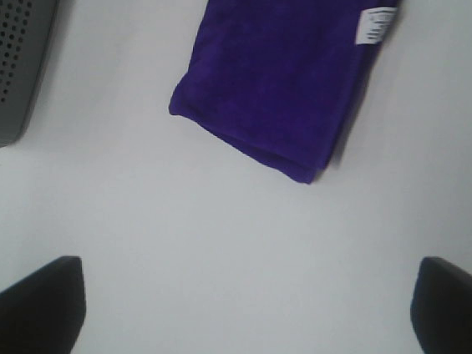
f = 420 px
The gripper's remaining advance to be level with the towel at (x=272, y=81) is 10.5 inches.
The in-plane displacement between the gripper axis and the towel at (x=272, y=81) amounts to 1.0 inches right and 0.9 inches up.
